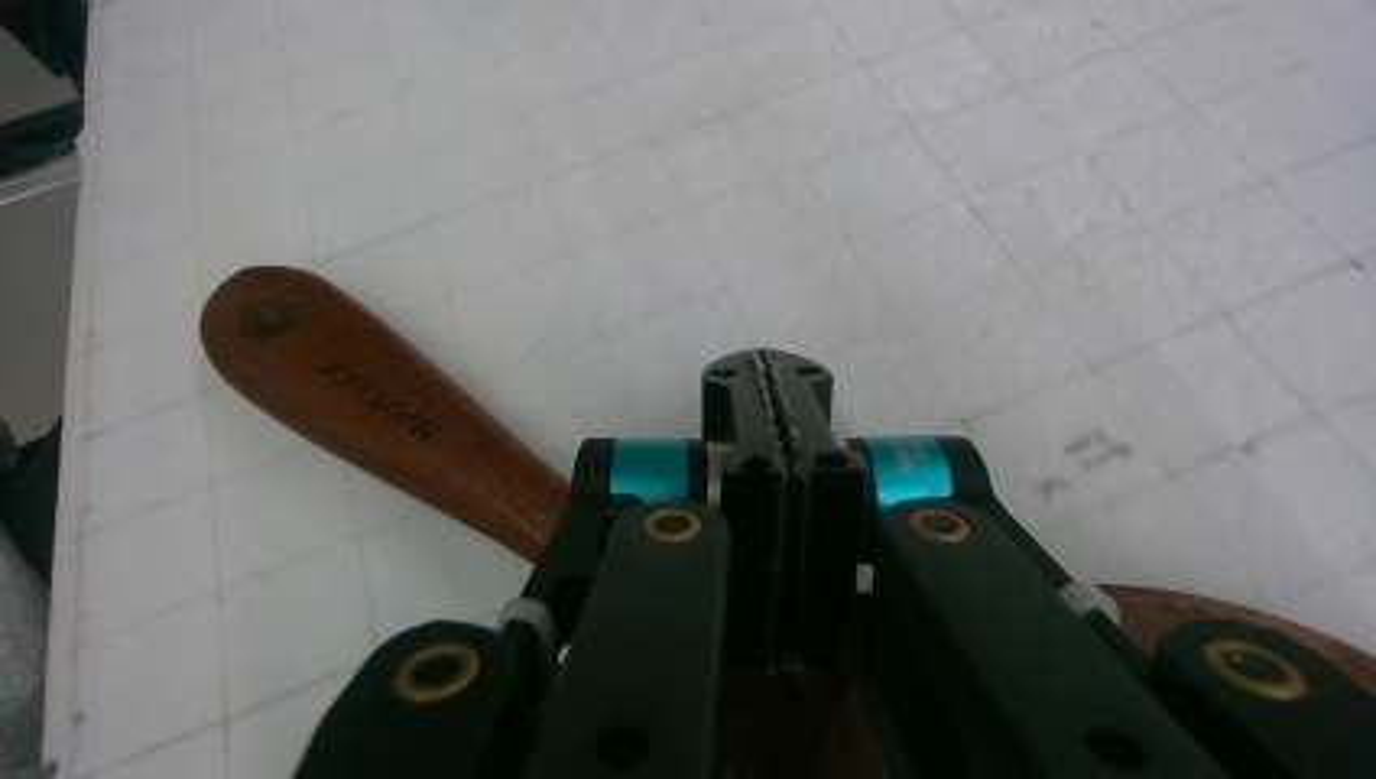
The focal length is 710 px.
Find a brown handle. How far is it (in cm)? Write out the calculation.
Pixel: (374, 404)
Edges: (350, 461), (420, 356)
Size in the image = √((420 - 350)² + (461 - 356)²) = 126 px
Actual size ≈ 2.1 cm
Depth = focal length · actual size / size in the image = 710 · 2.1 / 126 = 11.8 cm
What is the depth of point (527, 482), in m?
0.102
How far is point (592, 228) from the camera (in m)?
0.135
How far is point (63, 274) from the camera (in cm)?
111.0
